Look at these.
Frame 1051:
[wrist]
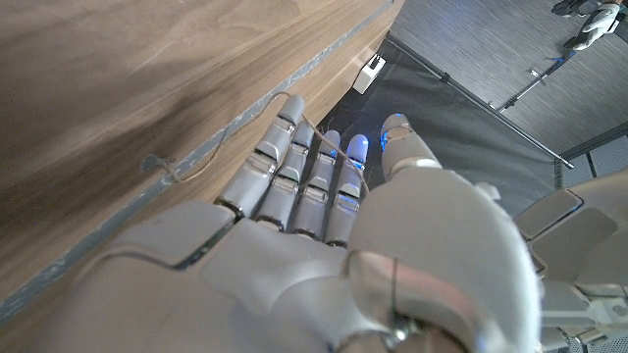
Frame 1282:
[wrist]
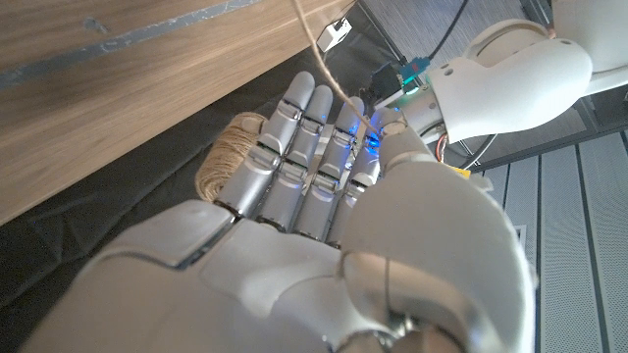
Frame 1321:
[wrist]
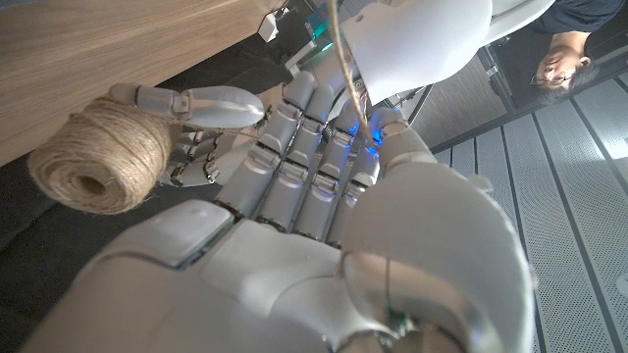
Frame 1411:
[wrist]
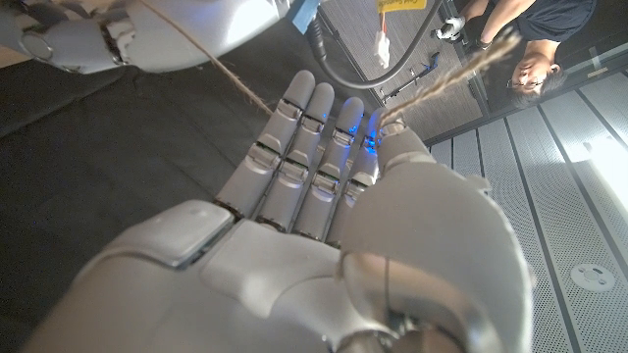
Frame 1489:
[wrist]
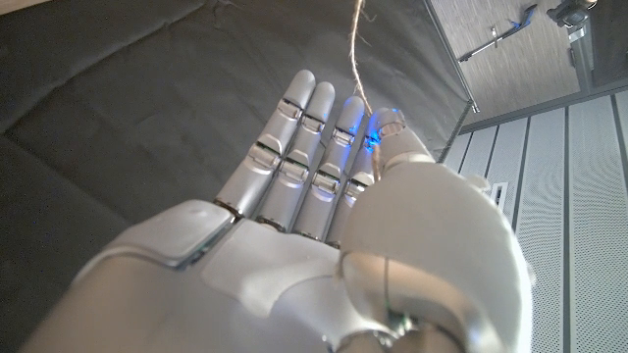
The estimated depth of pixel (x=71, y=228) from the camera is 32.4 cm.
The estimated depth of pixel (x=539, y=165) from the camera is 142.8 cm.
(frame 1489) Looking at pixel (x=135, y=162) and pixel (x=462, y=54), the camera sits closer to pixel (x=135, y=162).
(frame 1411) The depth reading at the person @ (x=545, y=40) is 116.5 cm.
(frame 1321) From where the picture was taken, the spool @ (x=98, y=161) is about 14.0 cm away.
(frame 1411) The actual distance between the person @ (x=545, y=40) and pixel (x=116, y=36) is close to 180.0 cm.
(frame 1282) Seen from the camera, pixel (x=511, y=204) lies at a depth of 165.2 cm.
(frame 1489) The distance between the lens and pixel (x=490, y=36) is 163.2 cm.
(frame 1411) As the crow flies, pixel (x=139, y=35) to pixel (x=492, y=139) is 222.8 cm.
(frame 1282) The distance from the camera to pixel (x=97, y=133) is 35.1 cm.
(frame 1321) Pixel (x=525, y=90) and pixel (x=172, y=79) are 227.3 cm apart.
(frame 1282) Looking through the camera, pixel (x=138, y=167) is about 45.9 cm away.
